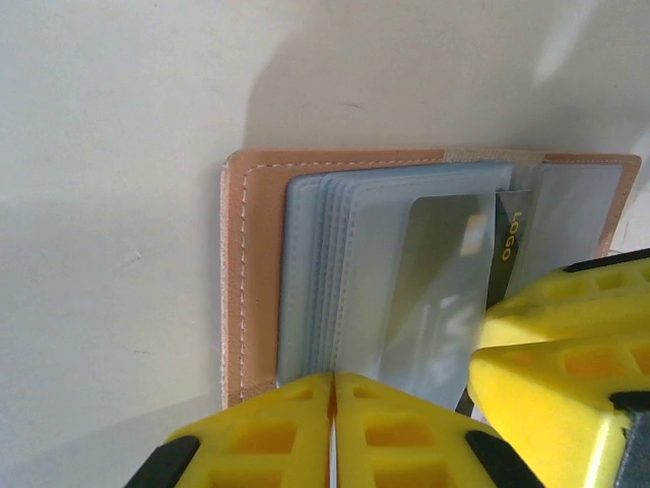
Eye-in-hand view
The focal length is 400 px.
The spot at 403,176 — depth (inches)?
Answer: 3.4 in
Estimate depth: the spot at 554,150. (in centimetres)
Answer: 13.6 cm
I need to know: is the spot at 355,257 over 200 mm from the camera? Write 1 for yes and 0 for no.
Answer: 0
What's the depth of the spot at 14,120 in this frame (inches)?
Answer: 2.2 in
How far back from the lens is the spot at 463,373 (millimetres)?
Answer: 127 mm
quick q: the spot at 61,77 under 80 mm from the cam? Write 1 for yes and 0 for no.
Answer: 1
